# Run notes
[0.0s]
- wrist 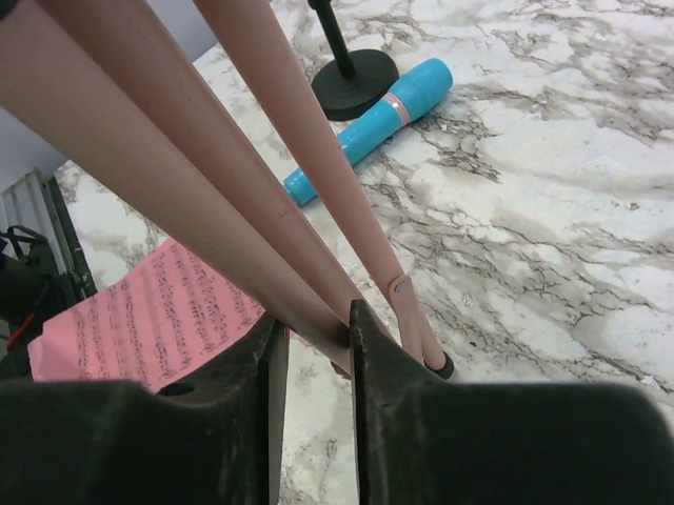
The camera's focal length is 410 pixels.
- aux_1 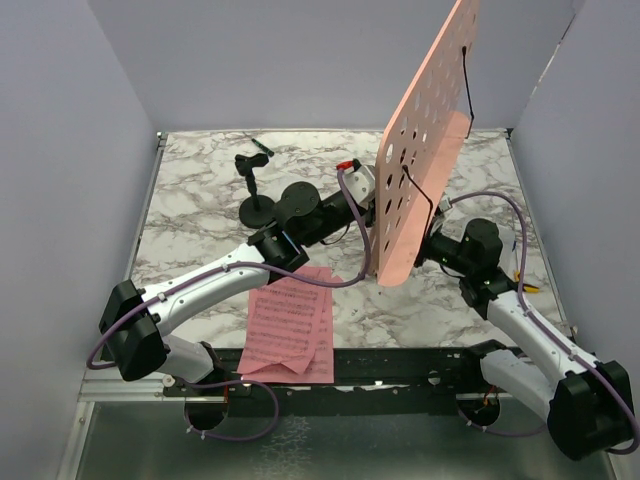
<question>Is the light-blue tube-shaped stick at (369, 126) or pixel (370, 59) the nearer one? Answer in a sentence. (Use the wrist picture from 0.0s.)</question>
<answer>I'd say the light-blue tube-shaped stick at (369, 126).</answer>
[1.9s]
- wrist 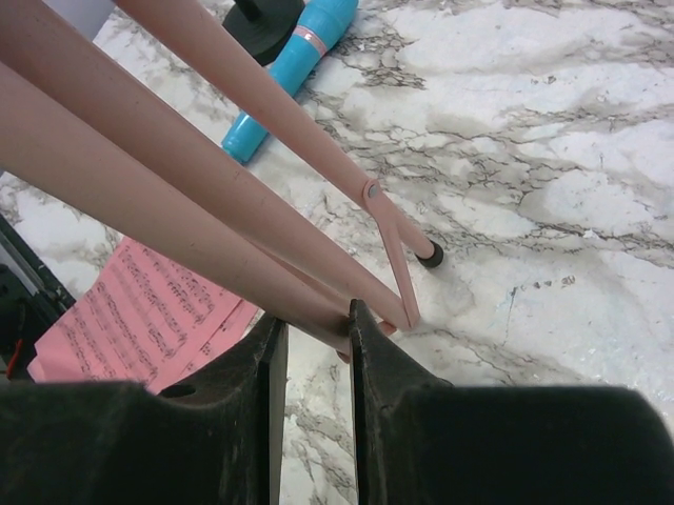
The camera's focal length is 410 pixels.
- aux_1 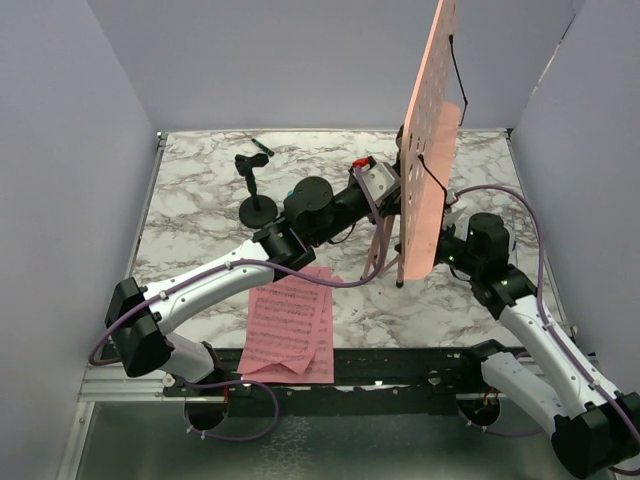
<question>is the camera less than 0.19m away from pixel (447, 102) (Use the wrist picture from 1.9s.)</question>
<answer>No</answer>
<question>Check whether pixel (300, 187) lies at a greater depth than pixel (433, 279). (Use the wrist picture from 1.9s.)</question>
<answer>Yes</answer>
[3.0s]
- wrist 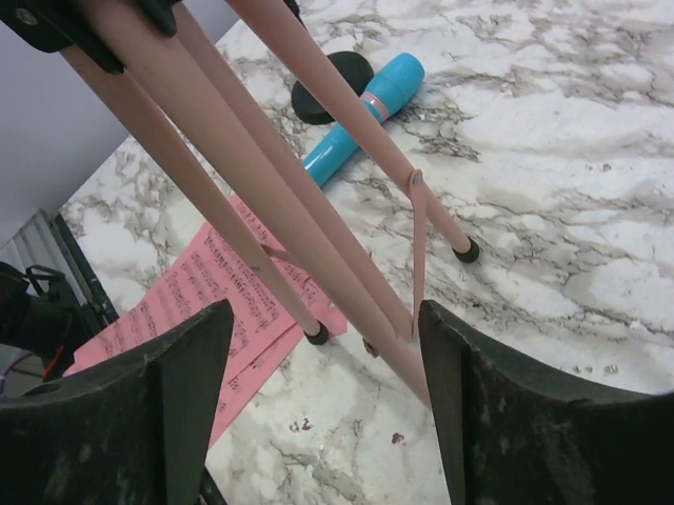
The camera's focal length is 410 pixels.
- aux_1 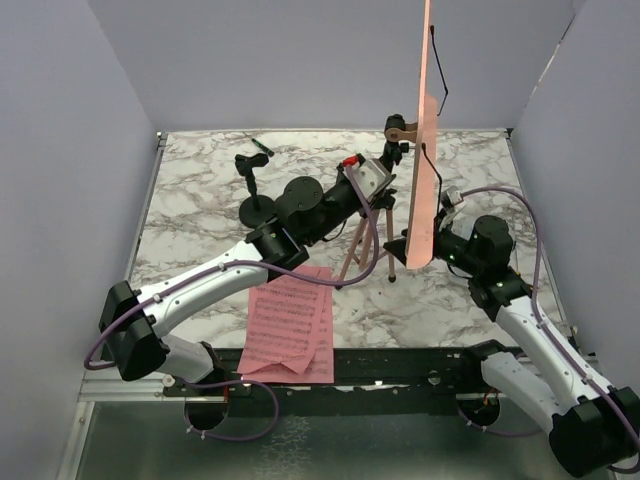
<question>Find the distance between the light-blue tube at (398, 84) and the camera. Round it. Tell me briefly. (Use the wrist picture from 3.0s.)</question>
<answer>Looks like 0.43m.</answer>
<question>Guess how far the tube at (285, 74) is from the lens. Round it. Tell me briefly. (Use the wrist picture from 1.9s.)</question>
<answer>Roughly 0.40m.</answer>
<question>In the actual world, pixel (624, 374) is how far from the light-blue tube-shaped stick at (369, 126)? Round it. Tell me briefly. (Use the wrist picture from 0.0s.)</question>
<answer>About 0.30m, straight-line.</answer>
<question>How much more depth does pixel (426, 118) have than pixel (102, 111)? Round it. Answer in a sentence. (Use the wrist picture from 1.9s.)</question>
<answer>Pixel (426, 118) is 0.28m farther back.</answer>
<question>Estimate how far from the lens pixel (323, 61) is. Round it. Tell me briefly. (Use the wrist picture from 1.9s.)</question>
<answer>Roughly 0.43m.</answer>
